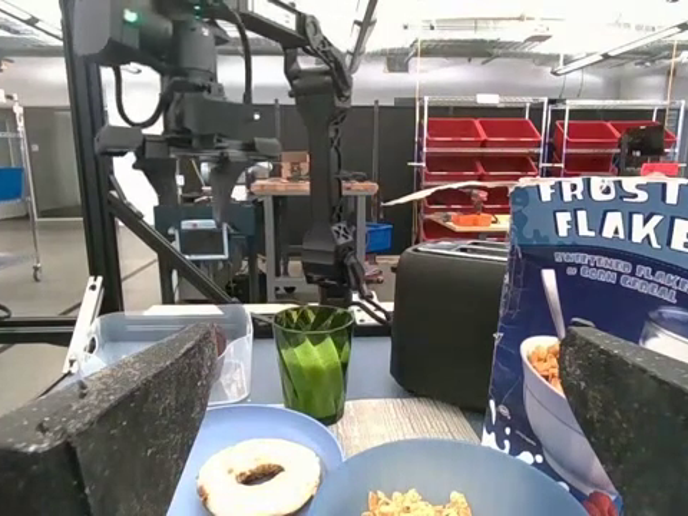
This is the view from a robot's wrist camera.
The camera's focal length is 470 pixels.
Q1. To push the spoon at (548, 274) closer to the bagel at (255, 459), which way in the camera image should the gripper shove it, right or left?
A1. left

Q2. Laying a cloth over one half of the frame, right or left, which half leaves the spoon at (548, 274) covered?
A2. right

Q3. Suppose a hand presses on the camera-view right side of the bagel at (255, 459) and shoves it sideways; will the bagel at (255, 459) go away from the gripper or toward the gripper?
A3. away from the gripper

